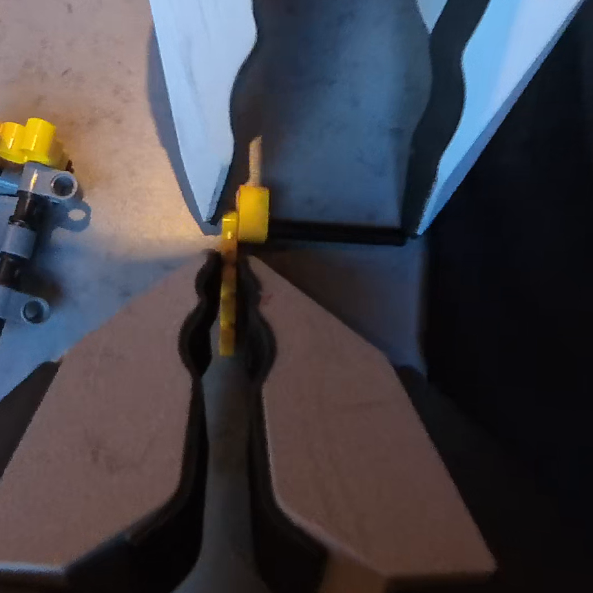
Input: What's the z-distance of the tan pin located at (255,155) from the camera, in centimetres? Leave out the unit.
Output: 15.9
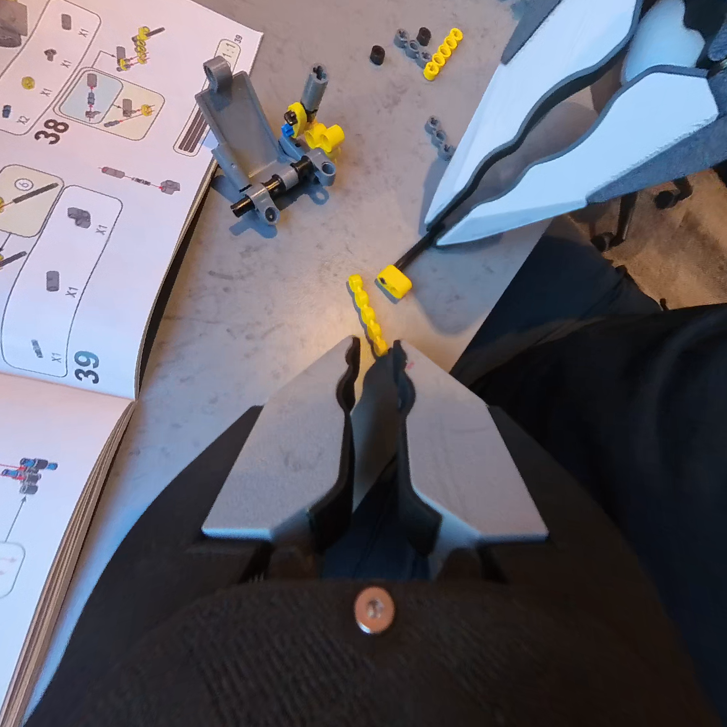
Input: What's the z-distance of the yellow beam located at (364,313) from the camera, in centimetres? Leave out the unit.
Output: 15.3
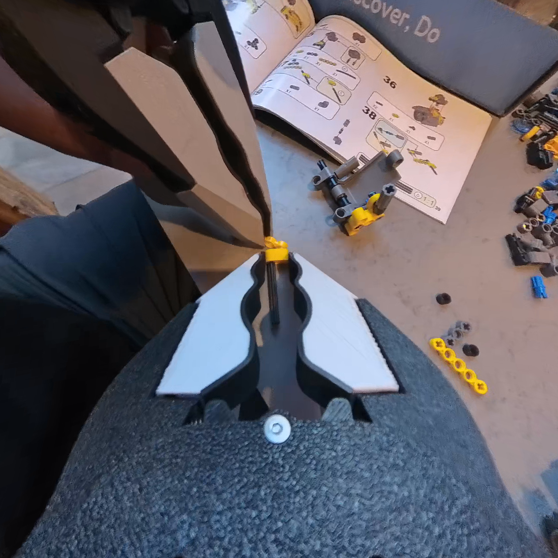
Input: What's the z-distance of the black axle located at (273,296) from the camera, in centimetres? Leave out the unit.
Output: 14.5
